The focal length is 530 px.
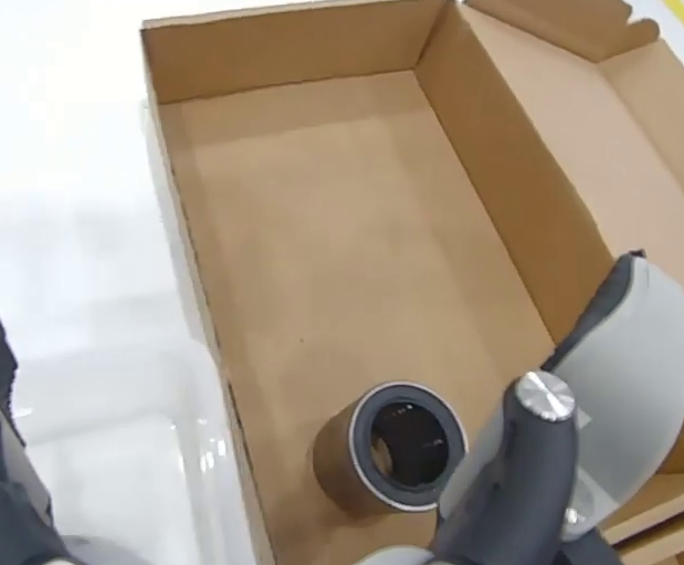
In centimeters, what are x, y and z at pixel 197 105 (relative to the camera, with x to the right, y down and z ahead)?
(-10.0, -12.1, 34.5)

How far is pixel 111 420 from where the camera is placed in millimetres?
265

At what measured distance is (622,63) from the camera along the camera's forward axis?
1.540 ft

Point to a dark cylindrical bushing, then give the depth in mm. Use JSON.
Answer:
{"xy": [401, 447], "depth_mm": 258}

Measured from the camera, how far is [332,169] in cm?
34.9

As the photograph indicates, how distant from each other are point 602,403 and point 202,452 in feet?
0.713

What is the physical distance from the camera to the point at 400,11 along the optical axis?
13.59 inches

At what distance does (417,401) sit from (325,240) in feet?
0.424

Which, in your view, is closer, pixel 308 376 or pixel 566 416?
pixel 566 416

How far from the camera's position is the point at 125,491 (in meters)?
0.255

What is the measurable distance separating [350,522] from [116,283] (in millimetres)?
178

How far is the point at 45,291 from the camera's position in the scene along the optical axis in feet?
0.921

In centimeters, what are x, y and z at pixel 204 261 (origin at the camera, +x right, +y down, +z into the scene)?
(-8.1, -1.2, 30.4)

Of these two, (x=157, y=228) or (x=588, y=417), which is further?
(x=157, y=228)

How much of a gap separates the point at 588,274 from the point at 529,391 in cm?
23.8

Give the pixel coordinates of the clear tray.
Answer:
(118, 384)

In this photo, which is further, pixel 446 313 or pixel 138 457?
pixel 446 313

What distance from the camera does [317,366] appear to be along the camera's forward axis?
297mm

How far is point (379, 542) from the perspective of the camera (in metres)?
0.269
